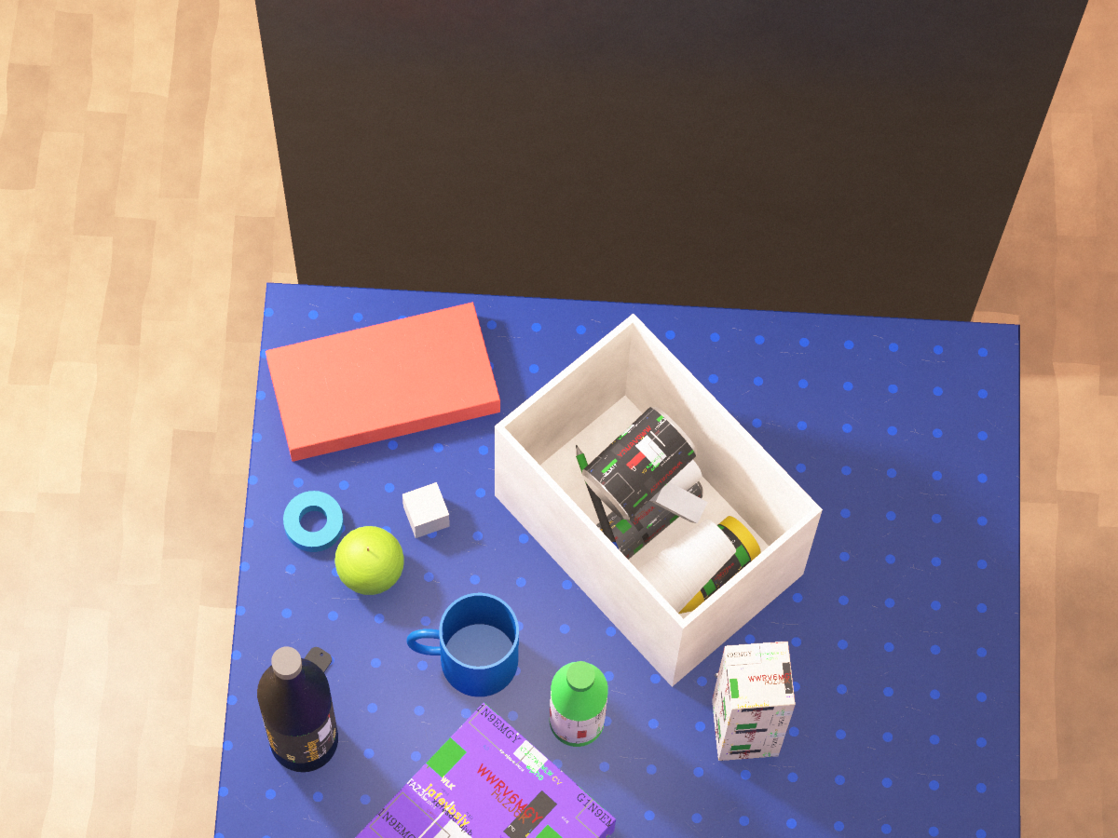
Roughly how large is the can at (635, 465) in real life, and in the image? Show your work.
Actual size ≈ 11.5 cm
Edge pixels: (600, 499), (678, 426)
Size in the image = √((678 − 600)² + (499 − 426)²) = 107 px
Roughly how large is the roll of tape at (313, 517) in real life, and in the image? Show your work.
Actual size ≈ 7.1 cm
Edge pixels: (313, 491), (313, 551)
Size in the image = 551 − 491 = 60 px
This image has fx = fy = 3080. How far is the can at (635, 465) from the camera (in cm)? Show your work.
Depth = focal length × actual size ÷ size in the image = 3080 × 11.5 ÷ 107 = 331.0 cm
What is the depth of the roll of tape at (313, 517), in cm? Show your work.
Depth = focal length × actual size ÷ size in the image = 3080 × 7.1 ÷ 60 = 364.5 cm
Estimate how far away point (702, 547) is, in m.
3.35
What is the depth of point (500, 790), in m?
3.32
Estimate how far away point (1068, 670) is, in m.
4.16
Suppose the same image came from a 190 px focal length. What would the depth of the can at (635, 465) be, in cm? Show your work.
Depth = focal length × actual size ÷ size in the image = 190 × 11.5 ÷ 107 = 20.4 cm
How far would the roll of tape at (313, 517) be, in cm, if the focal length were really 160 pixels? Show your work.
Depth = focal length × actual size ÷ size in the image = 160 × 7.1 ÷ 60 = 18.9 cm
